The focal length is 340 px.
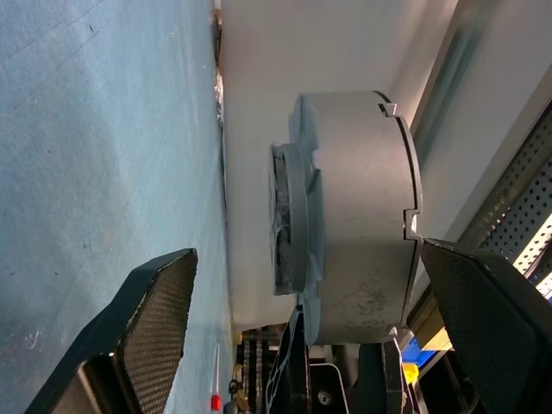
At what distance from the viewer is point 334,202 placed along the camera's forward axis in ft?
0.293

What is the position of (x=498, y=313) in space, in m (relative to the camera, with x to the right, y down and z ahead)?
(0.045, 0.021, 0.068)

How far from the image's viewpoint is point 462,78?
702 mm

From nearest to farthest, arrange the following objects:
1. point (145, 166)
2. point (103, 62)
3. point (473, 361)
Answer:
point (473, 361) < point (103, 62) < point (145, 166)

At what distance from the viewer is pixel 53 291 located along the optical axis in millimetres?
130

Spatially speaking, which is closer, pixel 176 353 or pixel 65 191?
pixel 176 353

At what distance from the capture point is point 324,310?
0.100m

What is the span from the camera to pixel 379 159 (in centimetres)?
9.3

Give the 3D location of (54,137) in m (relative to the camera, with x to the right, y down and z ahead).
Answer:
(-0.085, -0.028, 0.128)

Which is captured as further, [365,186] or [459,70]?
[459,70]

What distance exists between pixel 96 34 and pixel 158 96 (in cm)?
11.7

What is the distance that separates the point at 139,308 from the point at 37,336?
80mm

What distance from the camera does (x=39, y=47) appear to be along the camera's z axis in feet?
0.384

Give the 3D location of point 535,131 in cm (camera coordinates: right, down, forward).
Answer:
(48.2, -14.9, 62.6)

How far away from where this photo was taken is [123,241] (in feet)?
0.678

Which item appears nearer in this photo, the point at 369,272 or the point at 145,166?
the point at 369,272

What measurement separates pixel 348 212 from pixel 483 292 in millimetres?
35

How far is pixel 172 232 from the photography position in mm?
334

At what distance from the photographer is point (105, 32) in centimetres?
17.5

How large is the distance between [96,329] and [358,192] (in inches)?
2.66

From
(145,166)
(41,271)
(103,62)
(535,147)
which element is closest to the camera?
(41,271)

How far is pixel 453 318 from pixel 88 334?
8.4 centimetres

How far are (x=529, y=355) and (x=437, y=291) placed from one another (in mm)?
29
